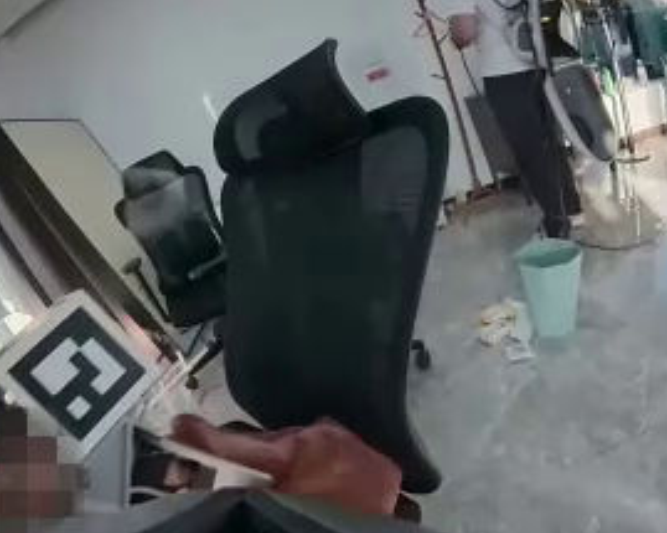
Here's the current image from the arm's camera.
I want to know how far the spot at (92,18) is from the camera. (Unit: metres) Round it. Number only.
2.2
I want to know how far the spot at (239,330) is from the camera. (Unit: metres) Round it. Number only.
0.8
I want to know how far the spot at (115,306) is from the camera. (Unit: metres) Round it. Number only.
2.0
